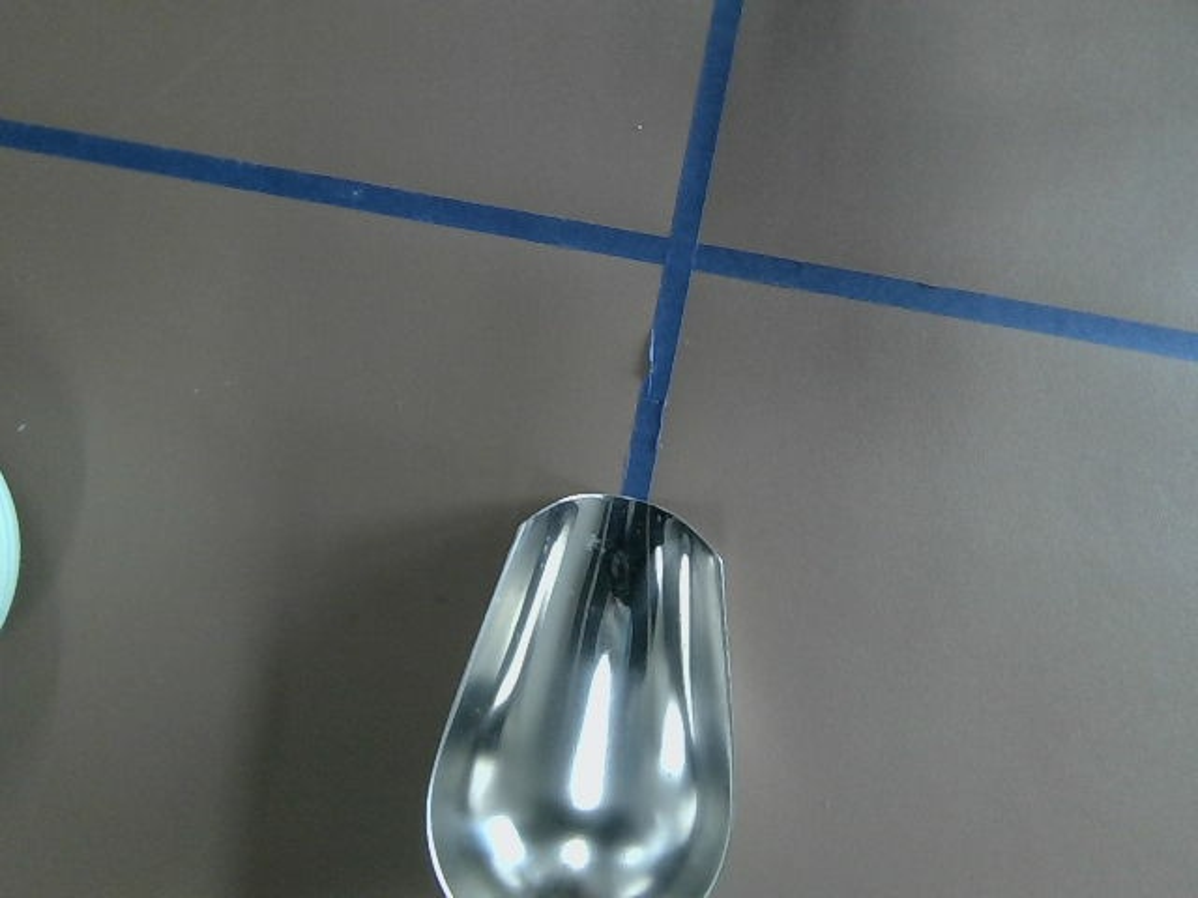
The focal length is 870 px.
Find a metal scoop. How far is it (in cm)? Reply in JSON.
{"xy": [581, 784], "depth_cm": 29.2}
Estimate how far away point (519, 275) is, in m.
0.311
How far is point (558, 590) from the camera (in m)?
0.296
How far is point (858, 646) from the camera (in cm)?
31.3
